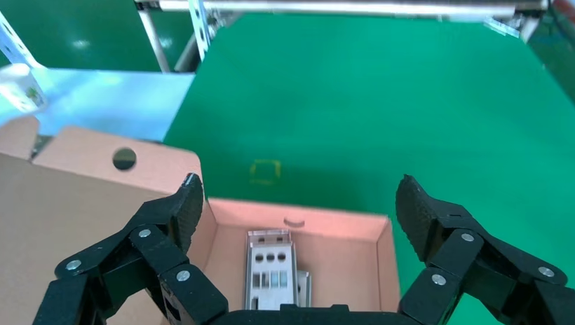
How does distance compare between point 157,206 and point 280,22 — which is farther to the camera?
point 280,22

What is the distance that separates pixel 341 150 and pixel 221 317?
1.081 ft

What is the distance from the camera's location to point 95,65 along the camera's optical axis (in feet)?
5.730

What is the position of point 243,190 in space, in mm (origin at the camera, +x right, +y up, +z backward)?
(-50, -31, -343)

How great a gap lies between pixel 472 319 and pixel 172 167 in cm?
29.2

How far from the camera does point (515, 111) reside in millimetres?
427

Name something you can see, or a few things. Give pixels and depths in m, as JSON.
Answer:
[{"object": "plate", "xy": [271, 274], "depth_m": 0.251}]

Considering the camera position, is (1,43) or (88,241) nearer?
(88,241)

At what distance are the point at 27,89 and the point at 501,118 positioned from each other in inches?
33.57

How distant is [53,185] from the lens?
27.4 centimetres

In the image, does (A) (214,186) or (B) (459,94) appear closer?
(A) (214,186)

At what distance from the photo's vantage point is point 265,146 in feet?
1.281

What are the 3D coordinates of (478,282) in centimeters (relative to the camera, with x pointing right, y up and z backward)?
(6.5, -4.1, -10.3)

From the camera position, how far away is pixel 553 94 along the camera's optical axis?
0.448 m

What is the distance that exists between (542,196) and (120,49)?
1.992 meters

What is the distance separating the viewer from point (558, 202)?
32.8cm

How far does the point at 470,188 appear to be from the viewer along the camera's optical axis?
343mm

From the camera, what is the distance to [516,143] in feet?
1.273
